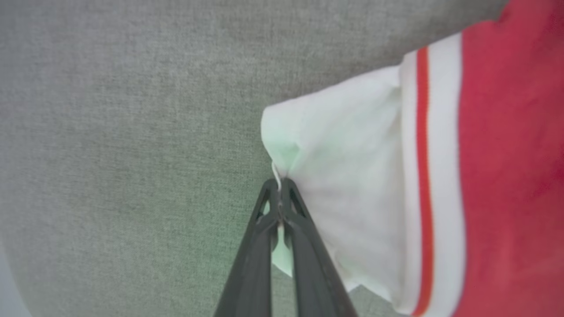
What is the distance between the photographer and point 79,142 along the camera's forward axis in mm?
110

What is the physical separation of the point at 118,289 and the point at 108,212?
0.159ft

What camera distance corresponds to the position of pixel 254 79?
10.0cm

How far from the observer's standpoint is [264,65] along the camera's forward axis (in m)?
0.099

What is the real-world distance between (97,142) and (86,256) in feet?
0.228

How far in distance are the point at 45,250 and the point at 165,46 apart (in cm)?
14.4

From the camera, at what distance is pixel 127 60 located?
102 millimetres

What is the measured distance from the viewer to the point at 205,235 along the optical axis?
0.113 meters

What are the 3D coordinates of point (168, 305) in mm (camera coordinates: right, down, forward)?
(-66, 90, 122)

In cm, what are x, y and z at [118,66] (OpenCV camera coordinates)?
(-8.0, -4.2, 10.3)

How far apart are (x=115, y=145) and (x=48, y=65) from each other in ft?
0.183

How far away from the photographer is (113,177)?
11.2 centimetres

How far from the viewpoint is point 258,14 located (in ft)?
0.313

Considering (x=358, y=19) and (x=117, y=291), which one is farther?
(x=117, y=291)

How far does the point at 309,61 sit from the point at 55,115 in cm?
13.5

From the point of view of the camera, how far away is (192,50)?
100 mm

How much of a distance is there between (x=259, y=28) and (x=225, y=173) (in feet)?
0.229

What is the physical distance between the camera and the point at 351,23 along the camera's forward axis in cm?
9.4

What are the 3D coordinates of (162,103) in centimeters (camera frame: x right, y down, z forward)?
(-5.8, -2.4, 10.4)
